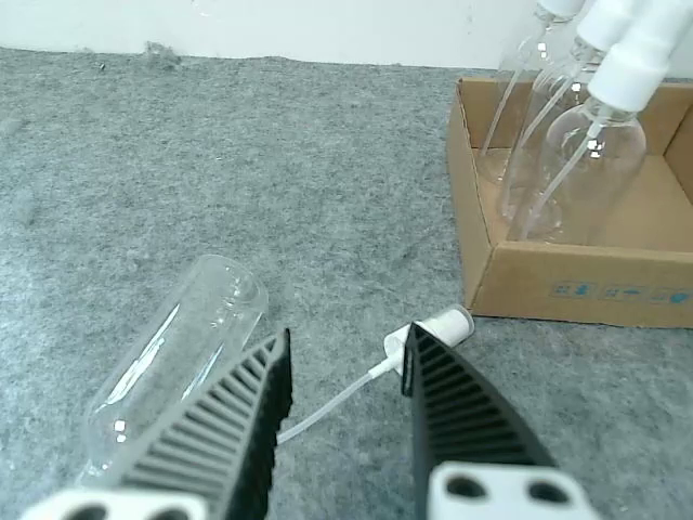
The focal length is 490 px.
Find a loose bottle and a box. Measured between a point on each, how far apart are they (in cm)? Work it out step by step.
Loose bottle: at (179, 348), depth ≈ 22.7 cm
Box: at (563, 286), depth ≈ 23.4 cm
Offset in the image plane ≈ 18.4 cm
Depth offset = 23.4 - 22.7 = 0.7 cm
Distance = sqrt(offset in the image plane^2 + depth offset^2) = sqrt(18.4^2 + 0.7^2) = 18.4 cm
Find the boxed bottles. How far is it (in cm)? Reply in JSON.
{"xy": [574, 152], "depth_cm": 21.7}
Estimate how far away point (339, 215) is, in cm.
31.8
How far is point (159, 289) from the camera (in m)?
0.279
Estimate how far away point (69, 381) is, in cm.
24.1
